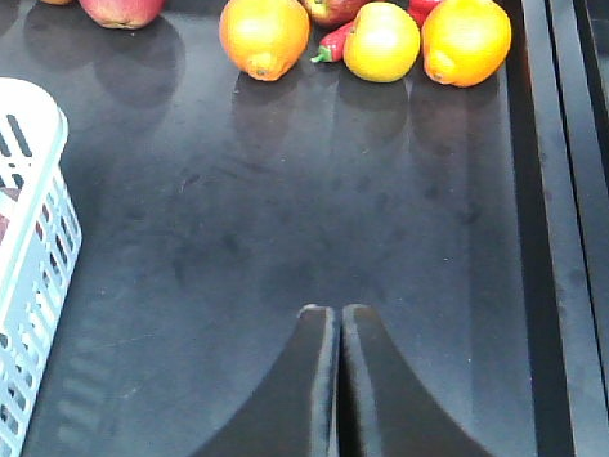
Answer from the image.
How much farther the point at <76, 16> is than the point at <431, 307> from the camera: 225 millimeters.
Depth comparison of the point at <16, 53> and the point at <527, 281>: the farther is the point at <16, 53>.
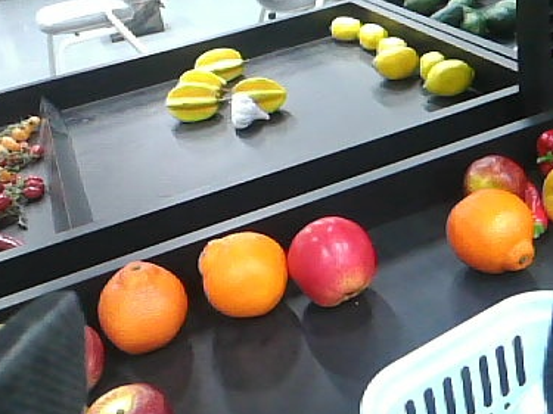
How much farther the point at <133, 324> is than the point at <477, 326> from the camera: 245 millimeters.
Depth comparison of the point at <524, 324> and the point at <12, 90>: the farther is the point at <12, 90>.
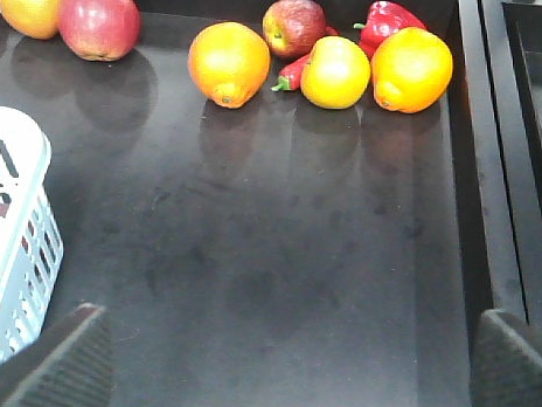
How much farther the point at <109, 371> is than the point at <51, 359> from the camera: 24 millimeters.
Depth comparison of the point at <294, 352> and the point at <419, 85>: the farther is the point at <419, 85>.
